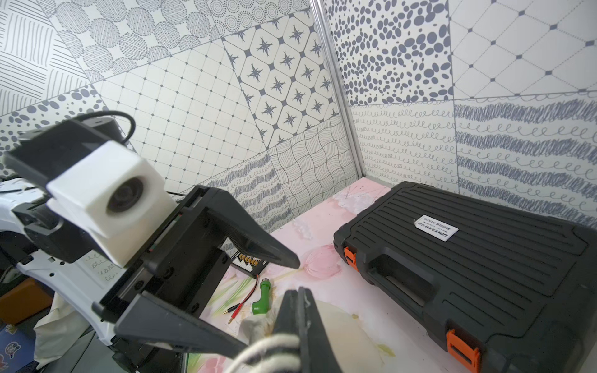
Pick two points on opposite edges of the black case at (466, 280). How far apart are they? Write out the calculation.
Physical span ~ 27.8 cm
Opposite edges: (448, 352), (486, 202)
Apparent span = sqrt((486 - 448)**2 + (352 - 202)**2) = 155 px
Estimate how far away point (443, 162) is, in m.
0.530
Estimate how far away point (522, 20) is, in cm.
30.8
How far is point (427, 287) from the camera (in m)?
0.353
